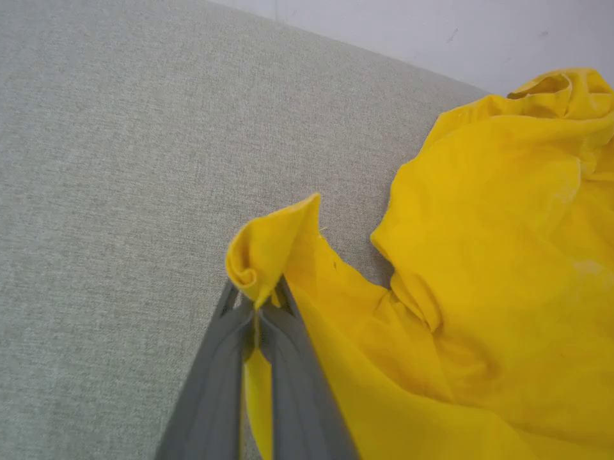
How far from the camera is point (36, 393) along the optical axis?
0.109 metres

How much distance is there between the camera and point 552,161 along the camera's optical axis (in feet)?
0.671

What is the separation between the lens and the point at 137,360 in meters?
0.125

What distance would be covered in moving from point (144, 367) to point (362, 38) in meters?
0.514

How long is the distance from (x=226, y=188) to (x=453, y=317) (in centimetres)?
12.7

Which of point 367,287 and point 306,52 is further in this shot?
point 306,52

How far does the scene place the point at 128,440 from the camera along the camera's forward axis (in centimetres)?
11.4

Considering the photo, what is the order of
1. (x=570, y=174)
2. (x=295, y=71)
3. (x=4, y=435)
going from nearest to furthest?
(x=4, y=435)
(x=570, y=174)
(x=295, y=71)

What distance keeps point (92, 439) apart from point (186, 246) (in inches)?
3.38

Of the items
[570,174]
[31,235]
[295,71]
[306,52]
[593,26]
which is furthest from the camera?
[593,26]

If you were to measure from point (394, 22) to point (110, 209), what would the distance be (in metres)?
0.479

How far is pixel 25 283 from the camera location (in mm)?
123

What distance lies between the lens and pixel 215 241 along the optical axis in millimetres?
157

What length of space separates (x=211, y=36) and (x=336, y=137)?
145 millimetres

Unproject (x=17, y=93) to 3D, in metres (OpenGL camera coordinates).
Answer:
(-0.178, 0.085, -0.168)

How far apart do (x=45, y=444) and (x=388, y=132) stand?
0.263 metres

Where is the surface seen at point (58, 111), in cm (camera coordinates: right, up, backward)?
(-14.9, 7.1, -16.8)

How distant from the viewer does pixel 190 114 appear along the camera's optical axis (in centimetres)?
19.5

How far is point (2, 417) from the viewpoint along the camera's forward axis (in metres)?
0.103

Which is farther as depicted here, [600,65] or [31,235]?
[600,65]

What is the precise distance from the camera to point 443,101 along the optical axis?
31.2 cm

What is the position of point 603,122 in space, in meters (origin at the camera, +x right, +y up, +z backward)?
(0.196, 0.071, -0.221)

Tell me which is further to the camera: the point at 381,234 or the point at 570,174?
the point at 570,174
